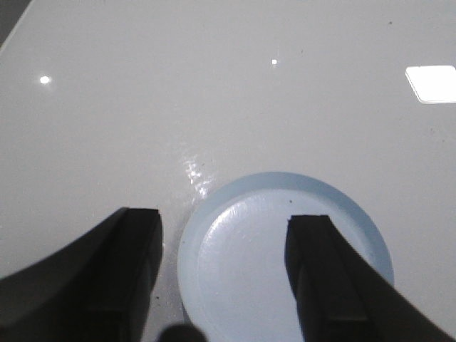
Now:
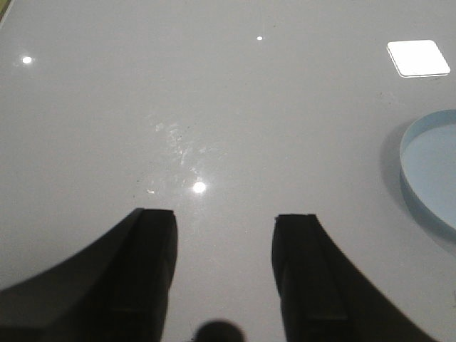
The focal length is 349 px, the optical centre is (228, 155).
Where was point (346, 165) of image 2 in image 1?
[395, 218]
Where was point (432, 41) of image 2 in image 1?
out of view
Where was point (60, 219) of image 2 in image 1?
hidden
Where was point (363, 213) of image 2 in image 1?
[420, 283]
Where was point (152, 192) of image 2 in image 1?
hidden
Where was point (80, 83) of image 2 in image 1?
[83, 110]
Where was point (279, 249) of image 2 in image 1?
on the gripper
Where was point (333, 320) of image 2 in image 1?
on the gripper
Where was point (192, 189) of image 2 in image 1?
[206, 243]
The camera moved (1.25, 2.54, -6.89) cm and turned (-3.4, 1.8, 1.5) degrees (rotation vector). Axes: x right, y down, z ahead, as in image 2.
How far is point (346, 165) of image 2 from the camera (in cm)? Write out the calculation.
Same point in image 1: (395, 218)
Lens distortion: small
Corrected for the turn = (395, 218) rotated by (3.4, -1.8, -1.5) degrees = (382, 192)
Disparity in x = 382 − 346 = 36 px
Pixels from centre = 382 − 228 = 154 px
Depth = (focal length × move right − pixels from centre × move ahead) ÷ disparity = (349 × 1.25 − 154 × (-6.89)) ÷ 36 = (436.25 − (-1061.06)) ÷ 36 = 1497.31 ÷ 36 = 41.6 cm
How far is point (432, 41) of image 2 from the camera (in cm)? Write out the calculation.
Same point in image 1: out of view, so can't triangulate
Depth ≈ 55.4 cm
